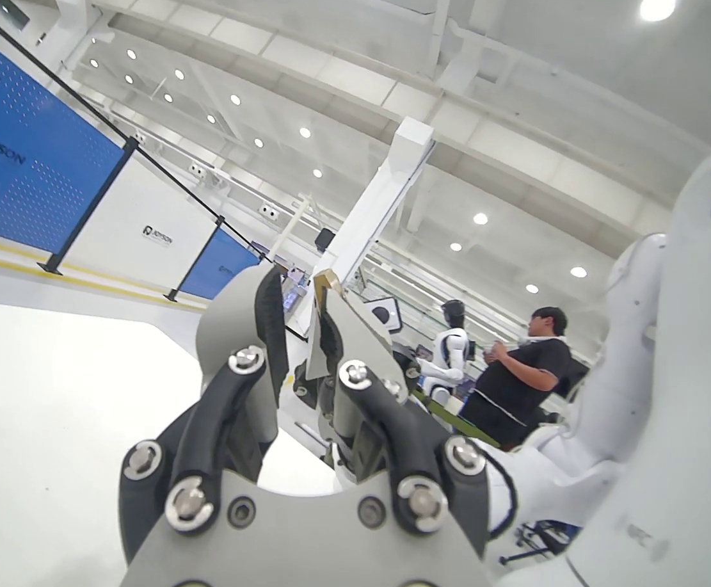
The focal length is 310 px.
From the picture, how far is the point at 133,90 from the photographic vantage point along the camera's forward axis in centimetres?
603.2

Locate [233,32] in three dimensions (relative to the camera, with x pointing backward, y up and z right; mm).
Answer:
(-4152, 3837, -1760)

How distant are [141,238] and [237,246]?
148.7cm

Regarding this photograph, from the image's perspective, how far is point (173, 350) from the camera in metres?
0.639

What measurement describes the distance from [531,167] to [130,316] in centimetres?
428.2

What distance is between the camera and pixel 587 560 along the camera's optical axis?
188 mm

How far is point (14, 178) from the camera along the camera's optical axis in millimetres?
1457

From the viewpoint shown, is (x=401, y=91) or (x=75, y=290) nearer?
(x=75, y=290)

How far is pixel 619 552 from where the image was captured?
172 mm

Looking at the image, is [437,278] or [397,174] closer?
[397,174]

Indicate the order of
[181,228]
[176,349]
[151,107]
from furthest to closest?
[151,107]
[181,228]
[176,349]

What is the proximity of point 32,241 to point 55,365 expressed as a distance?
7.484 ft

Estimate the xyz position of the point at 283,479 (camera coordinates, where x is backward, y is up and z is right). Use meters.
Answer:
(-0.471, -0.298, -0.114)

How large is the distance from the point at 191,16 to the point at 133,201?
13.351ft

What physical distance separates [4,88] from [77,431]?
6.993ft

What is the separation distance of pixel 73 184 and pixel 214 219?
1555 millimetres

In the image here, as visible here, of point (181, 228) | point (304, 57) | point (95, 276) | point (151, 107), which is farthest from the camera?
point (151, 107)

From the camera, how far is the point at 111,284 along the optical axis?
7.944ft

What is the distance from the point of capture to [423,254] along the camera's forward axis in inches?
244.92

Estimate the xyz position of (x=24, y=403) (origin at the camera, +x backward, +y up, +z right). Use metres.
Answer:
(-0.267, -0.119, -0.353)

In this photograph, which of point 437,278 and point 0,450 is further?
point 437,278

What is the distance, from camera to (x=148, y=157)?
2.207 m

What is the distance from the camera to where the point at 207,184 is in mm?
6206
